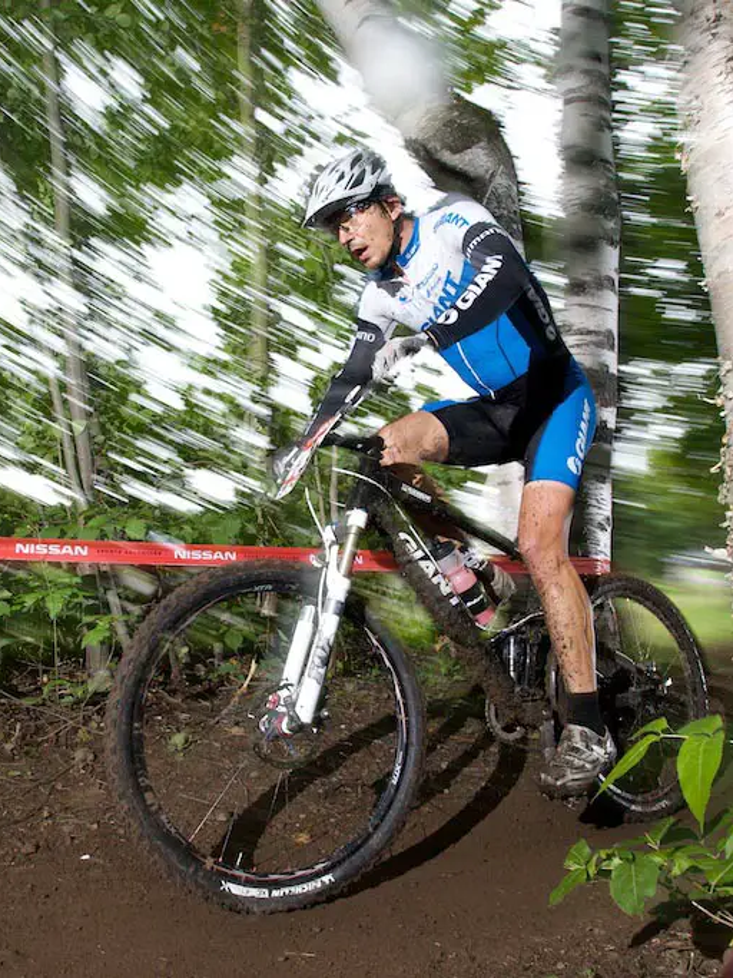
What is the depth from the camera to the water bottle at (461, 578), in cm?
323.6
